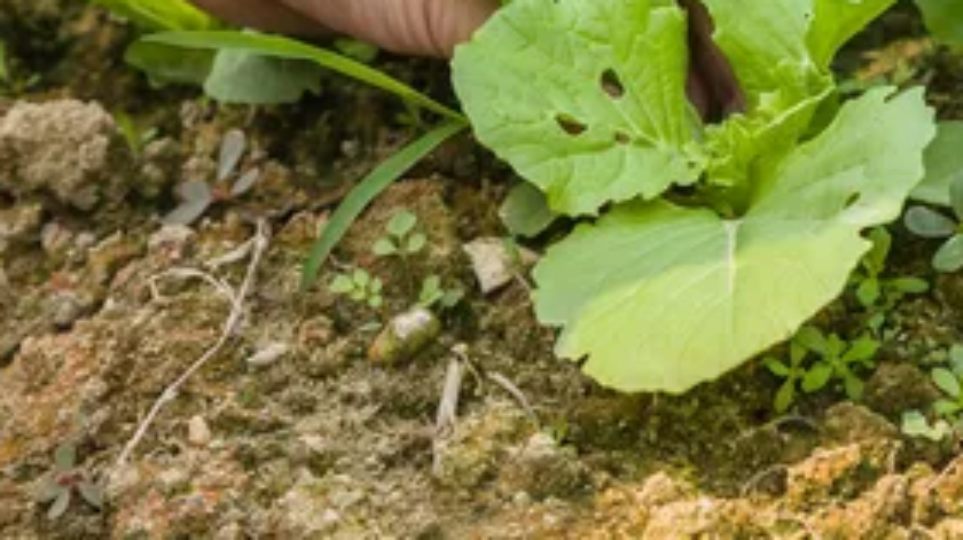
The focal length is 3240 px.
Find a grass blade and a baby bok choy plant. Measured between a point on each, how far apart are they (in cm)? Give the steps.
Grass blade: pixel (307, 56), depth ≈ 95.8 cm
Baby bok choy plant: pixel (620, 32), depth ≈ 91.3 cm
Offset in the image plane ≈ 9.5 cm
Depth offset = 95.8 - 91.3 = 4.5 cm
Straight-line distance = sqrt(offset in the image plane^2 + depth offset^2) = sqrt(9.5^2 + 4.5^2) = 10.5 cm
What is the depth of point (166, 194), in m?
0.969
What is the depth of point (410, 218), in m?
0.923
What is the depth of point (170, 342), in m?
0.894
